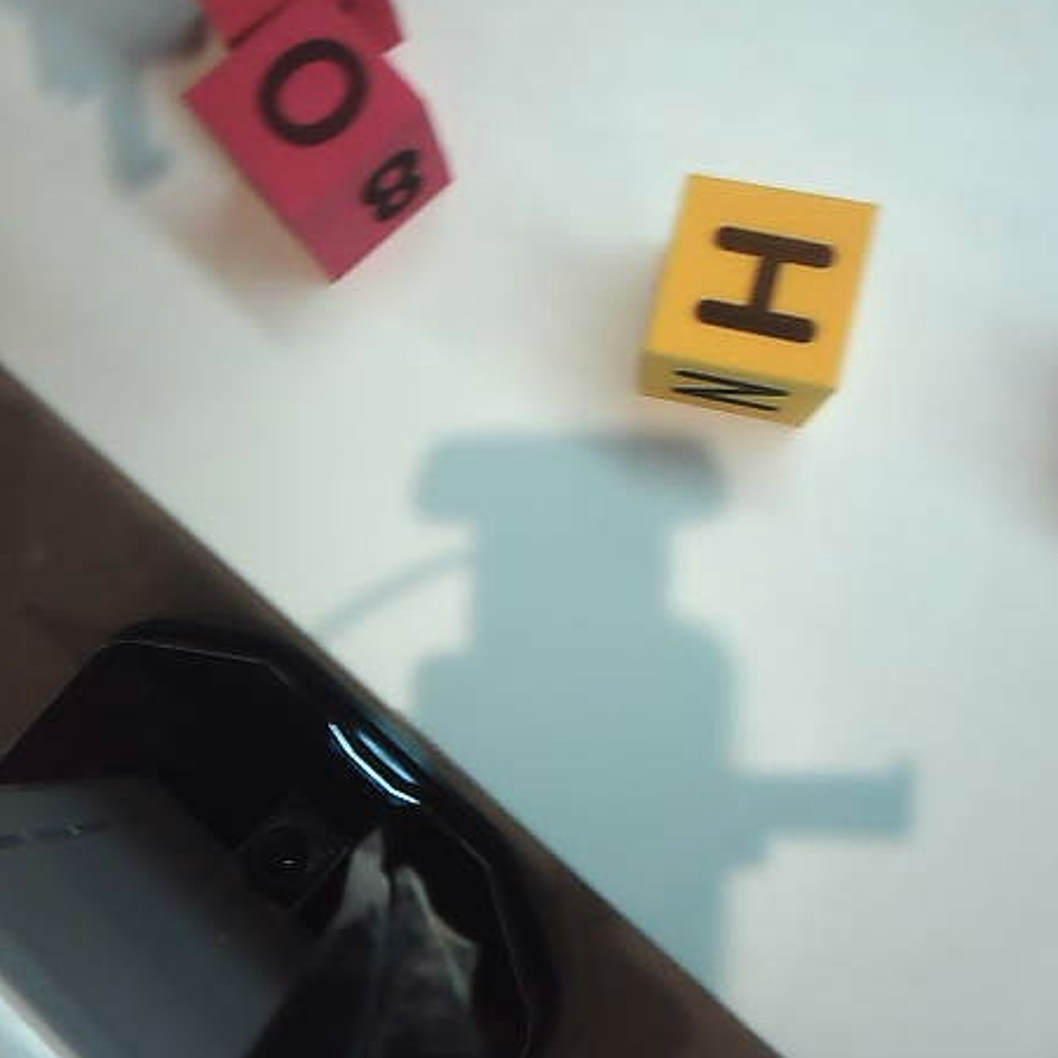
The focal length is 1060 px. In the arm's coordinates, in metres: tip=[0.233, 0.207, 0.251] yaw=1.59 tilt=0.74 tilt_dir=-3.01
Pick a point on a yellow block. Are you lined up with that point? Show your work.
Yellow block: pixel (758, 296)
Spot straight below the gripper: (544, 759)
Offset right in the image: about 0.056 m
Offset up in the image: about 0.119 m
Image right, in the arm's axes = (cos(yaw), sin(yaw)) = (cos(1.59), sin(1.59)) = (-0.019, 1.000)
Image up, in the arm's axes = (-sin(yaw), cos(yaw)) = (-1.000, -0.019)
Move = offset right * image right + offset up * image up = 0.056 * (-0.019, 1.000) + 0.119 * (-1.000, -0.019) = (-0.120, 0.054) m
Goal = tip + move = (0.233, 0.207) + (-0.120, 0.054) = (0.113, 0.261) m
Distance to move = sqrt((-0.120)^2 + 0.054^2) = 0.132 m
Lined up (within 0.02 m)? 0.132 >= 0.02, so no
